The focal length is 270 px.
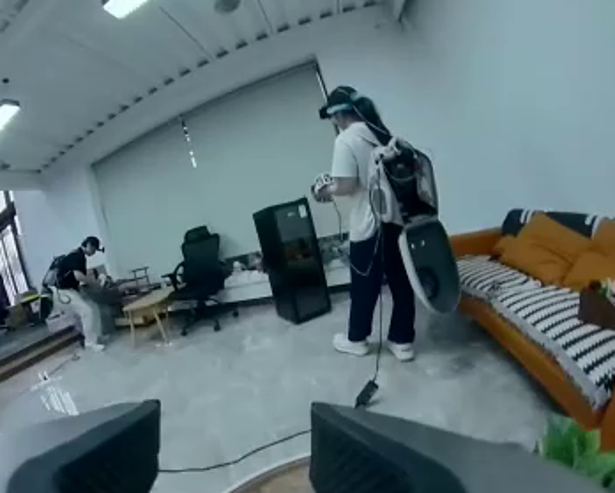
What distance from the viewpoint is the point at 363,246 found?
1.471 m

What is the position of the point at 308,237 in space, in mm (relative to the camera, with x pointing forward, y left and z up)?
(2465, -10, 80)

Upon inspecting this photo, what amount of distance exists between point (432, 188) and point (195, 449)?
1710 millimetres

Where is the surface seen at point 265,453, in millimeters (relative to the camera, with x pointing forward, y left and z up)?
(954, 130, -889)

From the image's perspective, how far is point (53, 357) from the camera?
2.256 meters

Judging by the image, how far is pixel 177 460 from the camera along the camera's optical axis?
0.892 meters

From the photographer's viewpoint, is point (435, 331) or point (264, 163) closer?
point (435, 331)

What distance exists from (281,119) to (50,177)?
13.254 feet

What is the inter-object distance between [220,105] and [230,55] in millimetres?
630

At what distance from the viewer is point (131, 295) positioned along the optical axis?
342.9 cm

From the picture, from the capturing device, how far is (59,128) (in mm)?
2457

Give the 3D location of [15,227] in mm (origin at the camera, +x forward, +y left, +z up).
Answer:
(3297, 5688, 588)

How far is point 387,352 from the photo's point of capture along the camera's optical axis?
5.496ft

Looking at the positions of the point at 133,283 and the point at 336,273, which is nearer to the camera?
the point at 336,273

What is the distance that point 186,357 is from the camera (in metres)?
2.022

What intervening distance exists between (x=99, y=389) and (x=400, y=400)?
7.233 feet

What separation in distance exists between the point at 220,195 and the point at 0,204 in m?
5.011

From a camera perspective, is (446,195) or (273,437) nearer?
(273,437)

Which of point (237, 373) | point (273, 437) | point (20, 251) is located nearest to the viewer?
point (273, 437)

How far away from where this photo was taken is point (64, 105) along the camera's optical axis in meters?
2.137

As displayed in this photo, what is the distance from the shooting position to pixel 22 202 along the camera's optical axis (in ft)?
10.798

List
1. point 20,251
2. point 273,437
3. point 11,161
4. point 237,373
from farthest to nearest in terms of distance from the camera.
point 20,251 → point 11,161 → point 237,373 → point 273,437

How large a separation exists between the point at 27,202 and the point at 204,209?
3.868 metres
